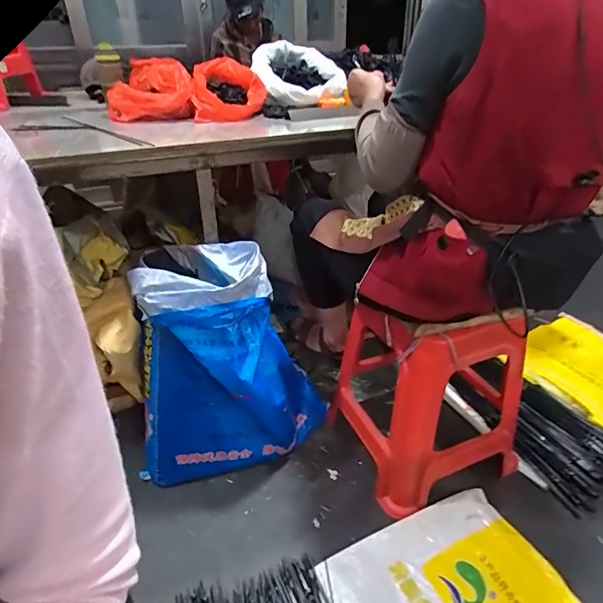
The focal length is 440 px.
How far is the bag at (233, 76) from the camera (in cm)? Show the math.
Edges: (191, 90), (266, 90)
Actual size ≈ 22.1 cm
Apparent size = 266 - 191 = 75 px
Depth = focal length × actual size / apparent size = 440 × 22.1 / 75 = 129.7 cm
